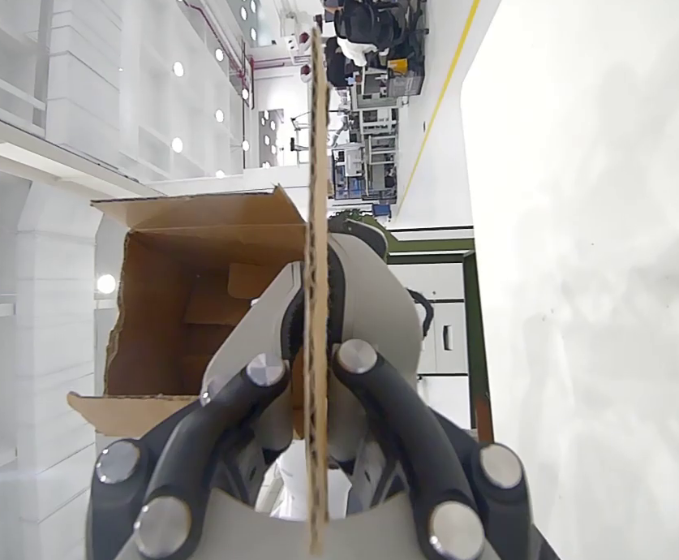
Question: What's the camera's distance to the spot at pixel column 556, row 538?
Answer: 15.4 in

Question: I want to know how far the spot at pixel column 182, row 458 is from the camera.
Answer: 2.7 in

Question: For the log: distance between the spot at pixel column 556, row 538 and the spot at pixel column 564, row 24?
Answer: 19.1 in

Question: In this picture, how far from the camera is the spot at pixel column 2, row 471?
Answer: 127.0 in

Question: In terms of depth, which comes first from the camera: the spot at pixel column 365, row 64 or the spot at pixel column 564, row 24?
Answer: the spot at pixel column 564, row 24

Question: How far off is the spot at pixel column 557, row 119 from whoever took this picture?
Answer: 12.9 in

Question: What distance is there between the spot at pixel column 365, row 64 and the spot at pixel column 557, row 119?
Answer: 126.7 in

